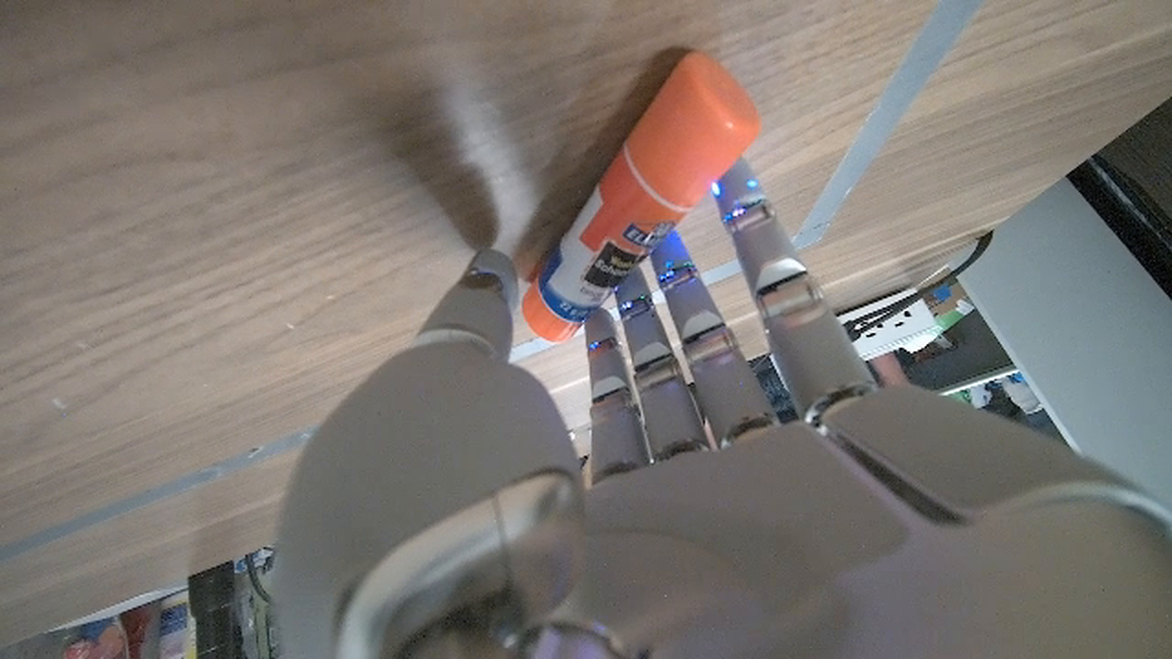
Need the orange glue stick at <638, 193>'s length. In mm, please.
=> Approx. 102 mm.
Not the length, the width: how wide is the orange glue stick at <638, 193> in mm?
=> Approx. 25 mm.
